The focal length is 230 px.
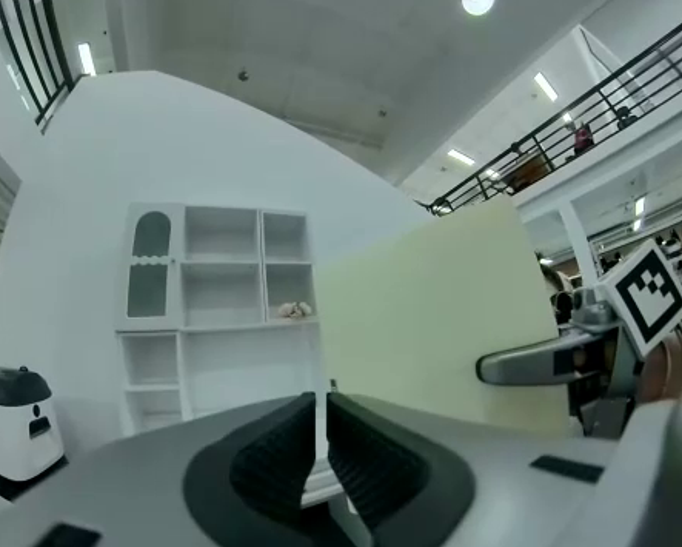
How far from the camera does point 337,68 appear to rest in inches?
132.56

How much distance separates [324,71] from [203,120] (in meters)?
3.181

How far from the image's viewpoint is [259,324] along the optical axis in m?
1.019

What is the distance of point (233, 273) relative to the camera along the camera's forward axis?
1181mm

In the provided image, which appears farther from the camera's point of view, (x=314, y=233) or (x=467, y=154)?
(x=467, y=154)

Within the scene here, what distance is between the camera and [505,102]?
3.649m

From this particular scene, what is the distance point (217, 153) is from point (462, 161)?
6306 millimetres

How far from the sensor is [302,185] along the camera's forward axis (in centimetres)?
166.9

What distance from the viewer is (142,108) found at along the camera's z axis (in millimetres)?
1212

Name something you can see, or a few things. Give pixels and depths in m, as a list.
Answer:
- white shelf (222, 316): 1.154 m

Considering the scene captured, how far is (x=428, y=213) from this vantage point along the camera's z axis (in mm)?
2336

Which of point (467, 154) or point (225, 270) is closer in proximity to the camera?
point (225, 270)

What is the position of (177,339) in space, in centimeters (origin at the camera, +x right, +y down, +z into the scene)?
(-70.1, 28.9, 84.1)

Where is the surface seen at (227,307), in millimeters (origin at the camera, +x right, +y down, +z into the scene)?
(-626, 188, 1181)

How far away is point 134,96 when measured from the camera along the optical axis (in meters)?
1.200

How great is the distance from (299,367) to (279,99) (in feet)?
14.830

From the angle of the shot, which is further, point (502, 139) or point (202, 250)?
point (502, 139)

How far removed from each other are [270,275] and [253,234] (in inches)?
12.95
